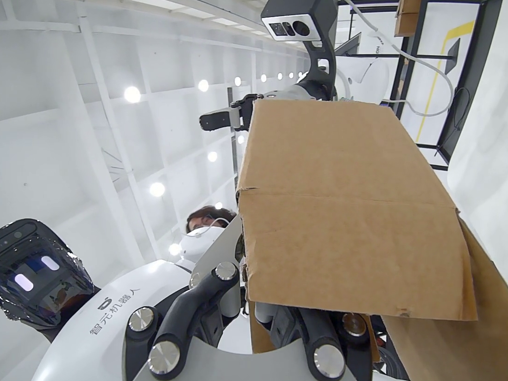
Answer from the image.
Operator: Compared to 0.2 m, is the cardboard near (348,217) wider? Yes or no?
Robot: No
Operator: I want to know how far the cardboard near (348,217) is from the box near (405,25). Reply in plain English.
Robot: That's roughly 1.429 m.
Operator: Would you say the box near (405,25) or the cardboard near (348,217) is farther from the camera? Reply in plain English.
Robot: The box, by depth.
